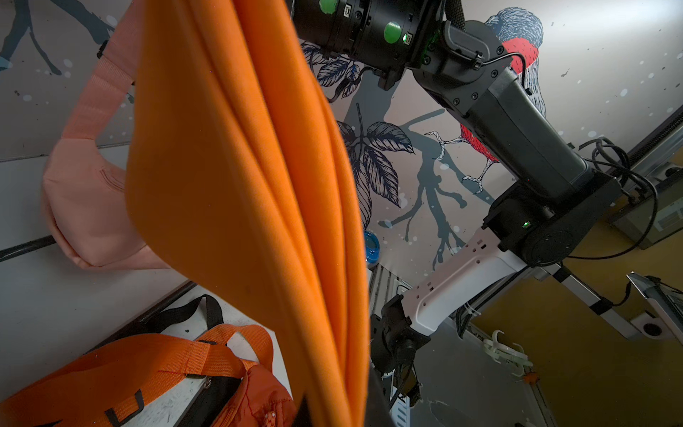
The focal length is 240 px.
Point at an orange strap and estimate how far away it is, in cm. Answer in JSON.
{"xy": [105, 386], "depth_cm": 27.0}
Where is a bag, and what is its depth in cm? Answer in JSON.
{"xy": [93, 232], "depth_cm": 33.1}
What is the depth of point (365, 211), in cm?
72.4
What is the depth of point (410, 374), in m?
0.52
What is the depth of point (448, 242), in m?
0.69
